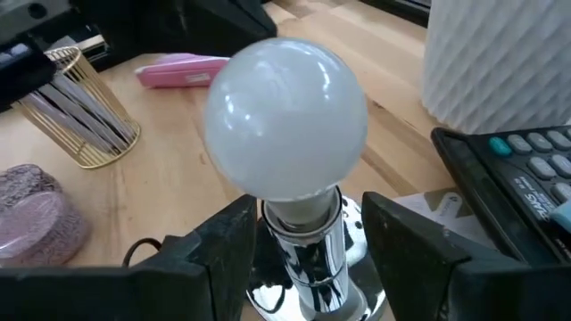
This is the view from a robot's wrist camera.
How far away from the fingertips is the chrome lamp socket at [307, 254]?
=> approx. 0.022 metres
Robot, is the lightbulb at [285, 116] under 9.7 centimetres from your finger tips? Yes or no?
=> yes
